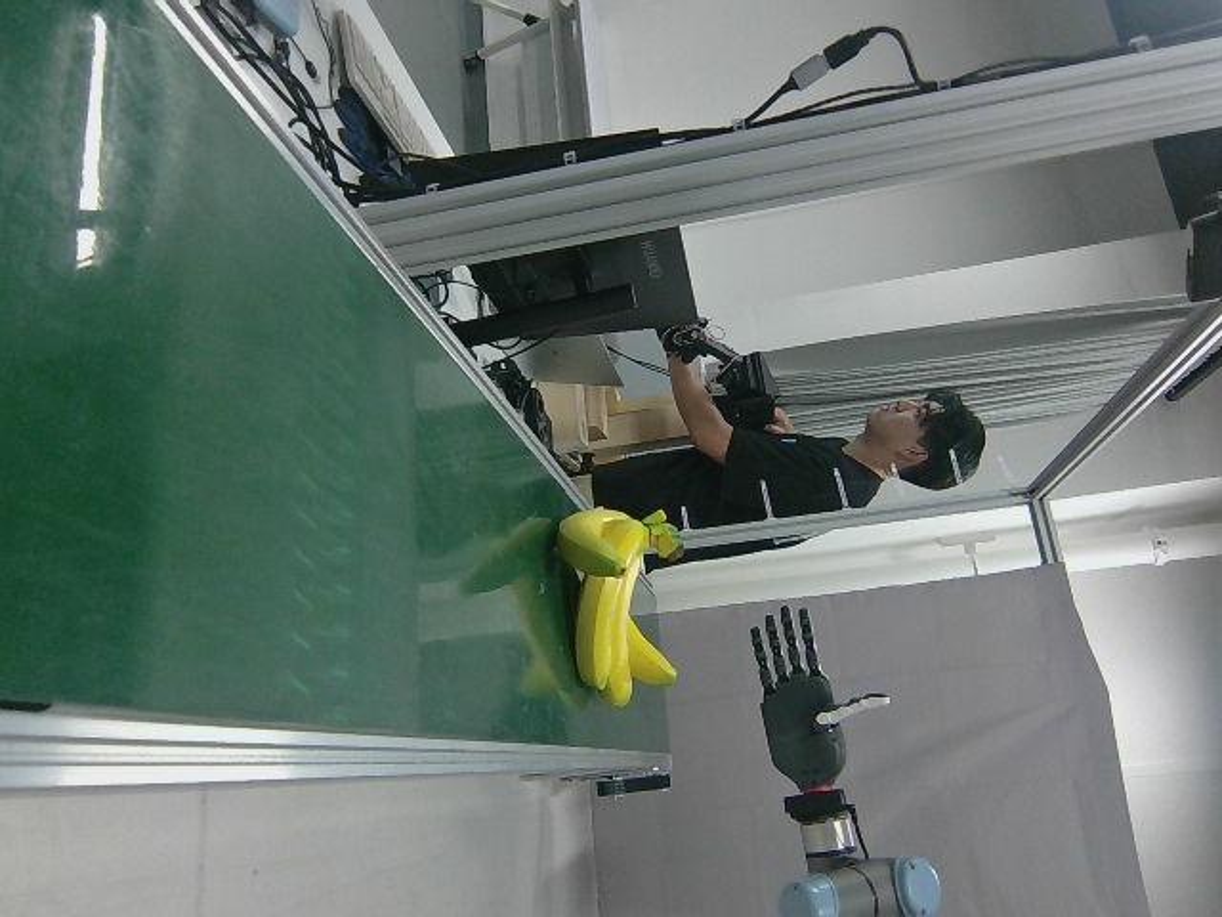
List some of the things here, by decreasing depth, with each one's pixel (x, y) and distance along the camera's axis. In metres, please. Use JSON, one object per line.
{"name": "gray curtain", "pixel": [993, 759], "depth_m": 1.533}
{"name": "black computer monitor", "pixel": [634, 281], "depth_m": 1.352}
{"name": "white keyboard", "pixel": [361, 69], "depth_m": 1.215}
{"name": "yellow banana bunch", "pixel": [610, 547], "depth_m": 0.836}

